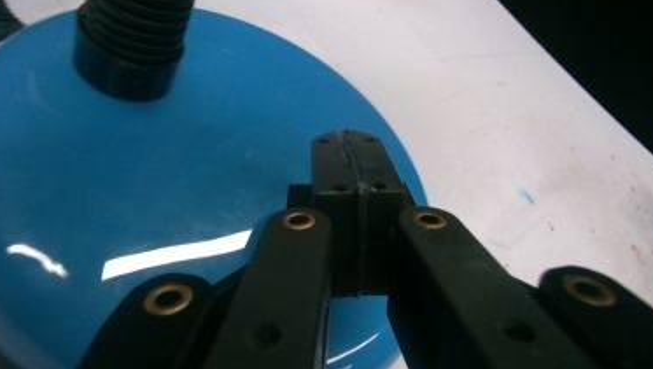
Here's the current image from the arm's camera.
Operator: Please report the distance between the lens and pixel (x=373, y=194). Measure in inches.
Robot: ~3.1 in
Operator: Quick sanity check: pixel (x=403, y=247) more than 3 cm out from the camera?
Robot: yep
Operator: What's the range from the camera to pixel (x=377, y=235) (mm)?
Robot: ~80 mm
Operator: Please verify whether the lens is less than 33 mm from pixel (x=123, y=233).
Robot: nope
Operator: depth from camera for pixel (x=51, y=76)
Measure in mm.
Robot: ~90 mm
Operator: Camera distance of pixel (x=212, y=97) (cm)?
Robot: ~11.3 cm
